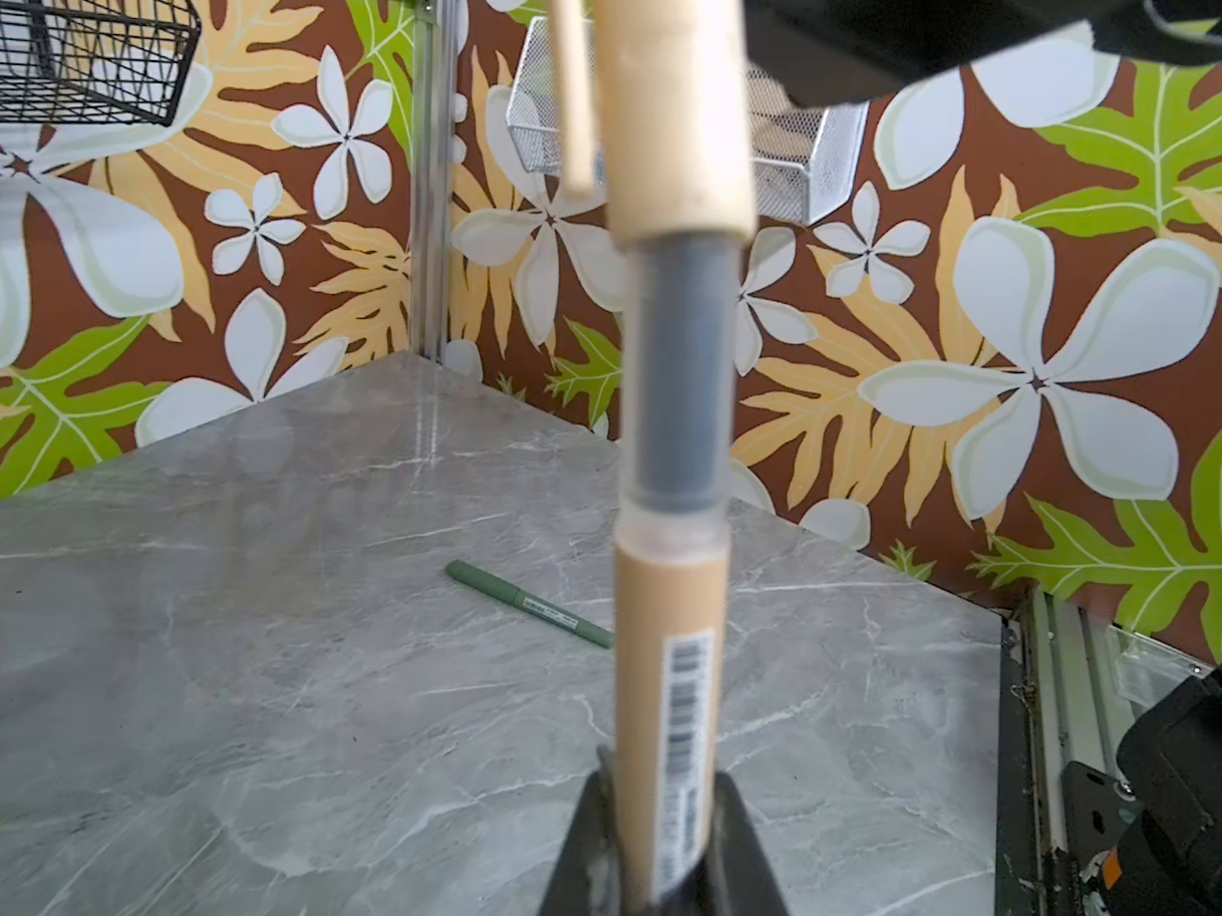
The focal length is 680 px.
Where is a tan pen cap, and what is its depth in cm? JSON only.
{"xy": [666, 47], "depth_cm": 5.0}
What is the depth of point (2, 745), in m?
0.352
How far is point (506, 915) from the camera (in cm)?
33.2
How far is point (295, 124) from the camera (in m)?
0.616
